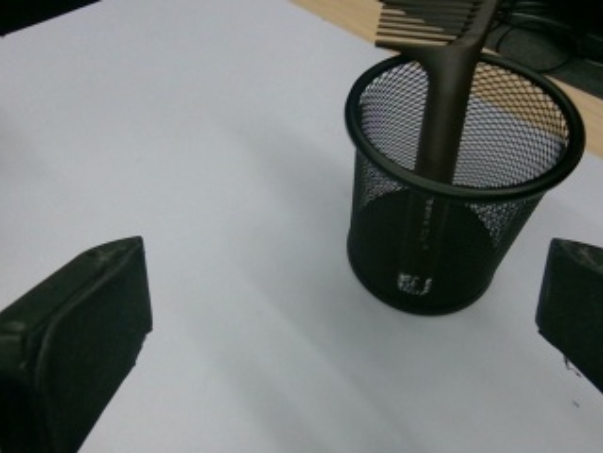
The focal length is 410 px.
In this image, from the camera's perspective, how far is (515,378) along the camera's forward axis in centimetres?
18.9

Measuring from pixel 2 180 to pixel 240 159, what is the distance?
0.547ft

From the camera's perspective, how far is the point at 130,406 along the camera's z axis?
7.59 inches

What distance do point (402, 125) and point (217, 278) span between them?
0.420 feet

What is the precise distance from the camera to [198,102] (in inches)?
12.91

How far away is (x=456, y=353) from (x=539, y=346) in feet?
0.134

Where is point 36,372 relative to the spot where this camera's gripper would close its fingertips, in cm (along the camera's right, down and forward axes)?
(-4.6, 1.3, -5.7)

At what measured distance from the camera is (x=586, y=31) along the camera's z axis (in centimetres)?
139.8

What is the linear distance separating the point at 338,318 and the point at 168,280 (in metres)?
0.098

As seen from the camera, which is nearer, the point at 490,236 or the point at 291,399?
the point at 490,236

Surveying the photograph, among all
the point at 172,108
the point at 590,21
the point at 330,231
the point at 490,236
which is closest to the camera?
the point at 490,236

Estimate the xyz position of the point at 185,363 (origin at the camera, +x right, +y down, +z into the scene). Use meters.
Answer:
(-0.057, 0.068, 0.203)

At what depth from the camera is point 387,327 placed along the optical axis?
208mm

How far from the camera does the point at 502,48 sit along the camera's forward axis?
4.862 ft

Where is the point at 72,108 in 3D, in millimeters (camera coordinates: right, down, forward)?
(-185, -95, 333)

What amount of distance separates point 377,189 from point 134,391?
0.148 m

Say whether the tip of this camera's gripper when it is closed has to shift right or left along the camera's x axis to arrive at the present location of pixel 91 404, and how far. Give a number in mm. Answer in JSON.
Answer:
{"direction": "left", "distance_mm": 45}

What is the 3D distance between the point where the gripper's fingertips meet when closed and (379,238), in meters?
0.079

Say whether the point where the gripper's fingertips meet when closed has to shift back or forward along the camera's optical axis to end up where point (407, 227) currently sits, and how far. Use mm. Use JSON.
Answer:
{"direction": "forward", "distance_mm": 49}

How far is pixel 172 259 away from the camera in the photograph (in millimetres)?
241

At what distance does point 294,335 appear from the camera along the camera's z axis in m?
0.209

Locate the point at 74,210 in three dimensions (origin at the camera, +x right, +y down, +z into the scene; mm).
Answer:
(-148, -10, 268)

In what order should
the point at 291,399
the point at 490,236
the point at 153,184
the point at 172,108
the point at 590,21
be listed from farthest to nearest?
the point at 590,21, the point at 172,108, the point at 153,184, the point at 291,399, the point at 490,236

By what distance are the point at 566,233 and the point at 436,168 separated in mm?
118

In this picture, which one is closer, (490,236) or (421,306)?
(490,236)

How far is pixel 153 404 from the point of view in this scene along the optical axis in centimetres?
19.3

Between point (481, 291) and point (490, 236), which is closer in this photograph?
point (490, 236)
